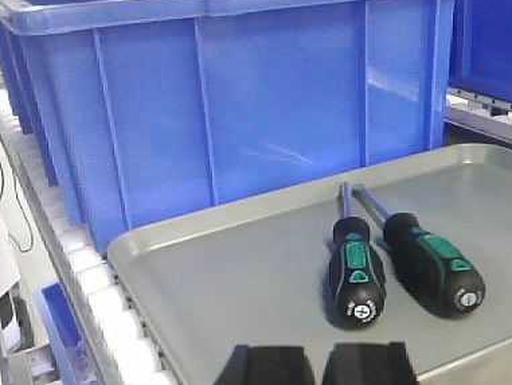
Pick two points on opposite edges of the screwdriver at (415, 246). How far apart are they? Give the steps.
True size ≈ 3.1 cm
Opposite edges: (395, 267), (431, 231)
Size in the image = sqrt((431 - 395)^2 + (267 - 231)^2) = 51 px
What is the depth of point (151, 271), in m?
0.435
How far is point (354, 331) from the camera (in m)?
0.357
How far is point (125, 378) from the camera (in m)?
0.342
